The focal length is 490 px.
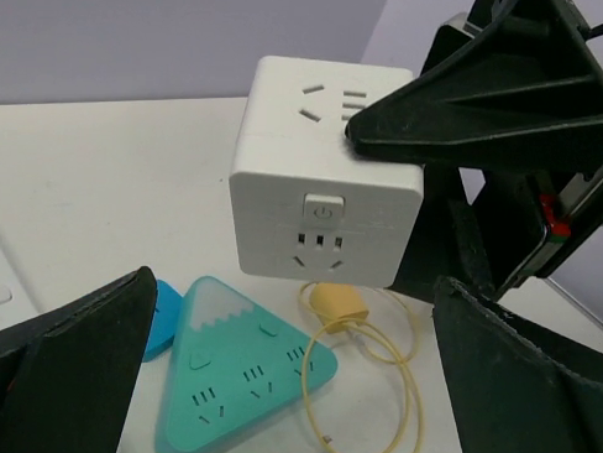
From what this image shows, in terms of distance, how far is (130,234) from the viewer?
18.27 inches

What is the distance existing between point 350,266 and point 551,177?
0.089m

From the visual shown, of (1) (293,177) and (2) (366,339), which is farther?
(2) (366,339)

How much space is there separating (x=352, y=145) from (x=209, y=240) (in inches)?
14.42

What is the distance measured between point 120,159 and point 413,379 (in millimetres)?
388

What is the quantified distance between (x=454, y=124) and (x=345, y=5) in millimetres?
707

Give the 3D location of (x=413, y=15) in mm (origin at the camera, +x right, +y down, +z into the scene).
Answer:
(189, -355, 808)

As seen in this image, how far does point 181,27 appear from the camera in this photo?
2.034 feet

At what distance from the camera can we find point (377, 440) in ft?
1.279

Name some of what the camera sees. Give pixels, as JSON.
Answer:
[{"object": "looped yellow cord", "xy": [409, 395]}]

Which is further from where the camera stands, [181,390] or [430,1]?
[430,1]

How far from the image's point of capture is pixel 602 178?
160 millimetres

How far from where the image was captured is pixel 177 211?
0.514m

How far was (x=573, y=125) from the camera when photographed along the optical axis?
136mm

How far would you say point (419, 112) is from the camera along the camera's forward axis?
150mm

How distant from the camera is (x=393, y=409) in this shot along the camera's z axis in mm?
418

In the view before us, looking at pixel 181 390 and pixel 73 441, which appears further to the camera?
pixel 181 390

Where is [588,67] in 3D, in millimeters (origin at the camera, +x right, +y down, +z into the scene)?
(92, -51, 152)
